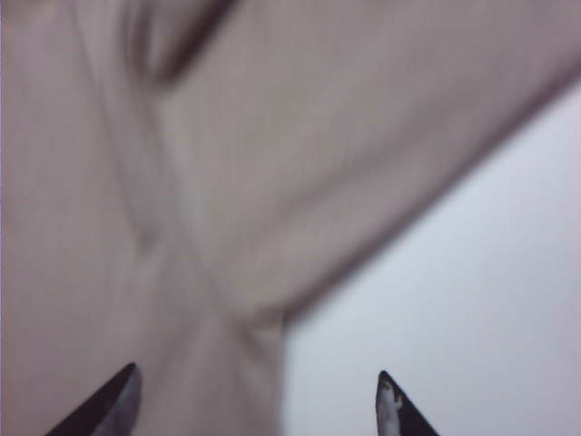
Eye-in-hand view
### How far does the camera sit from pixel 536,406? In millimetres, please.
149 millimetres

### Does pixel 156,120 appear deeper in the image than pixel 241,408? (yes/no)
yes

### How far into the scene is pixel 110,362, counting from the camera? In millimetres, please.
210 millimetres

### How far is pixel 547,61 from where the picture was taken? In millimetres, please.
168 millimetres

